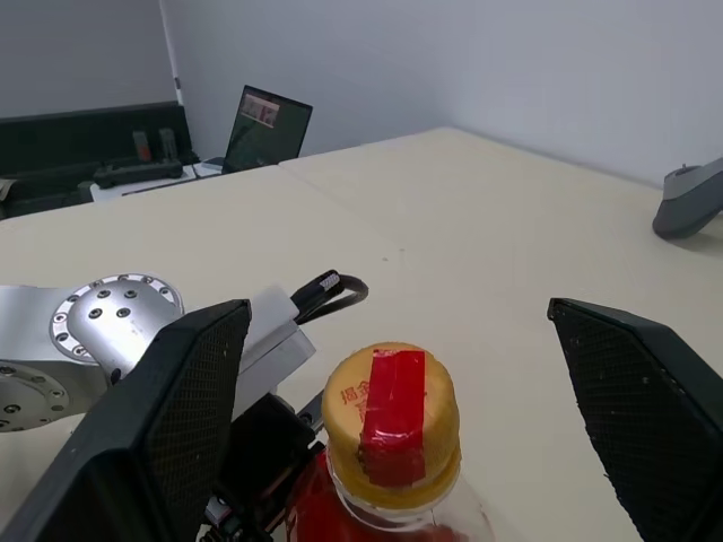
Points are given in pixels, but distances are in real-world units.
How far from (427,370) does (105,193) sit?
1155 millimetres

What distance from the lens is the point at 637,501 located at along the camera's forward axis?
7.2 centimetres

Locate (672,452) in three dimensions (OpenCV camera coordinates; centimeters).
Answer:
(4.7, 2.7, 6.5)

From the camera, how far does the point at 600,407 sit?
83 mm

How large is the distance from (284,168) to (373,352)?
2.162ft

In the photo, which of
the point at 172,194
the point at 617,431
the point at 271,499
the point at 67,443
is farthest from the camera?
the point at 172,194

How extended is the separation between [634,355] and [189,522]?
0.248 feet

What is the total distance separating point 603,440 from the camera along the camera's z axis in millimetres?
82

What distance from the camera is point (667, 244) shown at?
490mm

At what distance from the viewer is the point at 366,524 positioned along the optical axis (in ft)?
0.342

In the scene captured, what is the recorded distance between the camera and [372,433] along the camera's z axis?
92 mm

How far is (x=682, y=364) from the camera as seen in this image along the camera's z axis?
6.8cm

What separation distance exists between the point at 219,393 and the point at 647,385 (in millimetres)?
72

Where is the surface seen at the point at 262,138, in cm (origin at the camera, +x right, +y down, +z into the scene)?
(-20.0, -28.7, 96.0)

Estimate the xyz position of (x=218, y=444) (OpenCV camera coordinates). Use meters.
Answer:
(-0.025, 0.031, 0.080)

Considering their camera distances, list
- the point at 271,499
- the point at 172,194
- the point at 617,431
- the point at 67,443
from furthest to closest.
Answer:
1. the point at 172,194
2. the point at 271,499
3. the point at 617,431
4. the point at 67,443

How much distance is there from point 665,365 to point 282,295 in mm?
112

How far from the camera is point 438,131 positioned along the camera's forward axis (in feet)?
2.881

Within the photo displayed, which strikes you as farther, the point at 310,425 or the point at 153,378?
the point at 310,425

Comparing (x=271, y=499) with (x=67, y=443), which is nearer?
(x=67, y=443)

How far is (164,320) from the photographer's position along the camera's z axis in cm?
19.9

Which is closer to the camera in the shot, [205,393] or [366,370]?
[205,393]

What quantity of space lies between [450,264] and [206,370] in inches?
16.23
